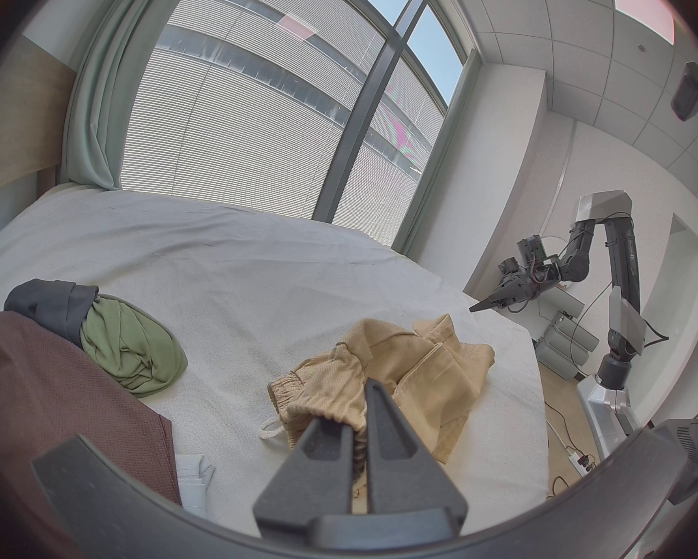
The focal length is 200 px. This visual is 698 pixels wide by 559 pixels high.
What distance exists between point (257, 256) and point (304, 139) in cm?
106.7

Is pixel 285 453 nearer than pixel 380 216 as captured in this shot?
Yes

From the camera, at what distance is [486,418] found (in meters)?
0.27

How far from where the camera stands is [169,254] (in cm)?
34.8

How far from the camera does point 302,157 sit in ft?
4.02

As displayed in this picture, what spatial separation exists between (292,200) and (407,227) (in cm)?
121.4

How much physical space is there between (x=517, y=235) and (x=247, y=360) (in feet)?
9.35

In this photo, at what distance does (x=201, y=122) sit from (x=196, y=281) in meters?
0.98

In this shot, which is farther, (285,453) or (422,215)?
(422,215)

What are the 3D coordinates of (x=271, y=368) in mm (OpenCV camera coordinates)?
(-101, 116, 246)

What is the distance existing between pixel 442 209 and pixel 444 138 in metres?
0.75

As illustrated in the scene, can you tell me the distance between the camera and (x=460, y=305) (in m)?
0.82

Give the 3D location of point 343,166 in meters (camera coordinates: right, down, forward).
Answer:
(-0.043, -0.809, 1.344)

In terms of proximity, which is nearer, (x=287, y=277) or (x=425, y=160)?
(x=287, y=277)

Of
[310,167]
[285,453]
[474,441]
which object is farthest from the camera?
[310,167]

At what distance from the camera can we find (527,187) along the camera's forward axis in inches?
71.76

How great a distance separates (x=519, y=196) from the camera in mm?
1802

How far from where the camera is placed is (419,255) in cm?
216.2

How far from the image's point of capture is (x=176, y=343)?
0.19m

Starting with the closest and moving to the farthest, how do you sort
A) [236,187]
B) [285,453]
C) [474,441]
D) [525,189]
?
1. [285,453]
2. [474,441]
3. [236,187]
4. [525,189]

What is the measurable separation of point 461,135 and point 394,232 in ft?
4.40

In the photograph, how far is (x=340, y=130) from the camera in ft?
4.21

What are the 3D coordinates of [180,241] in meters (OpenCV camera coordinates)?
(-0.413, -0.089, 0.410)
